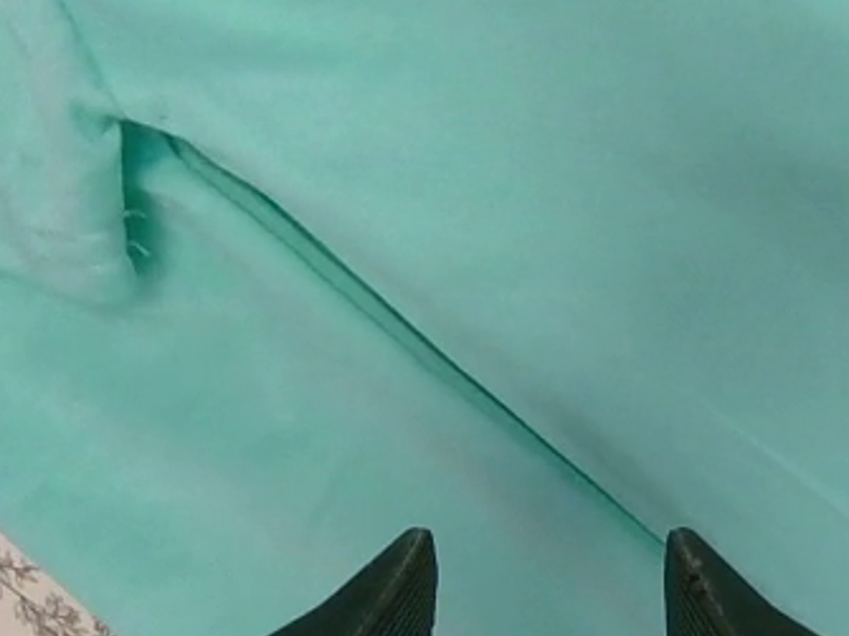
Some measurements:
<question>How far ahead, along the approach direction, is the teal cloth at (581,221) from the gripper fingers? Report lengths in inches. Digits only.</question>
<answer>3.0</answer>
